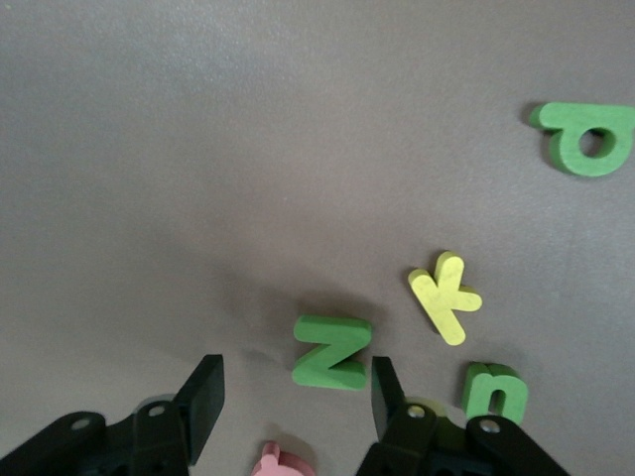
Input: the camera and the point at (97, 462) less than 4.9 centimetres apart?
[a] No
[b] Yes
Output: [a] No
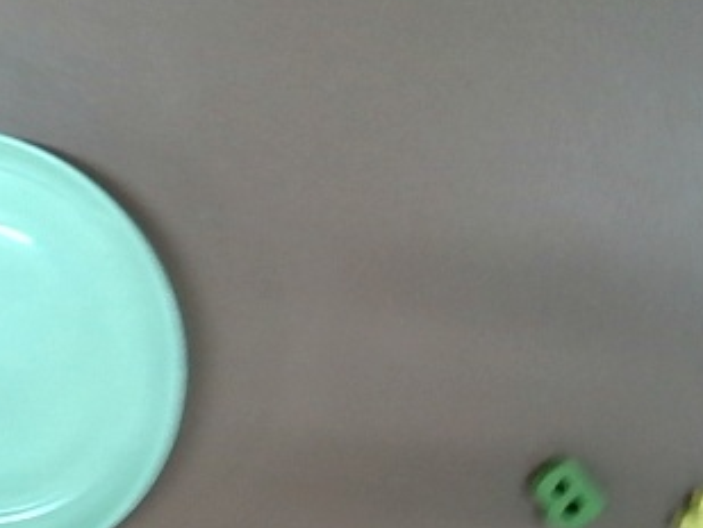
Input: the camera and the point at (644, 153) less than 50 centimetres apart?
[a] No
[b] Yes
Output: [b] Yes
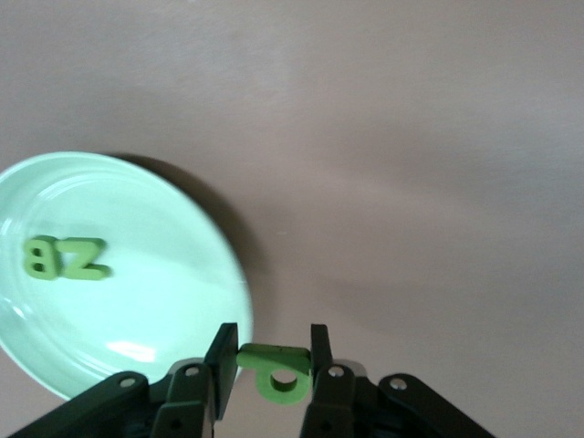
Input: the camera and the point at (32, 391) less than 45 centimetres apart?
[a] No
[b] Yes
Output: [b] Yes
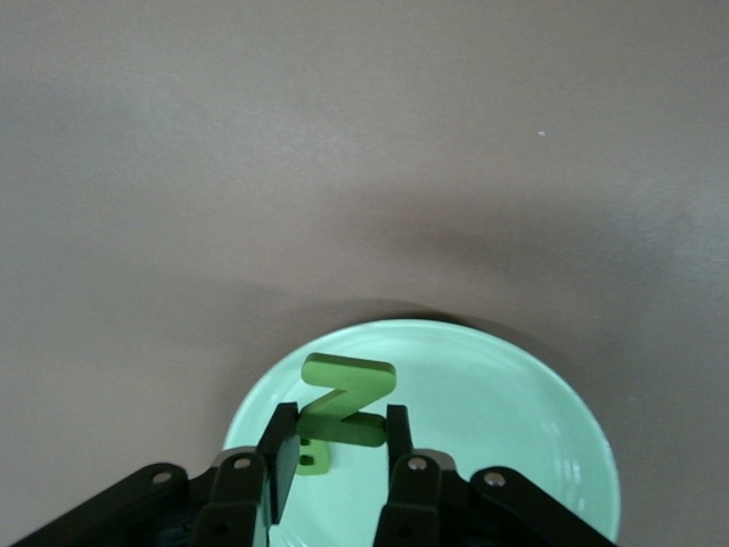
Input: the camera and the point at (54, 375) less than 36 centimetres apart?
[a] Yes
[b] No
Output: [a] Yes
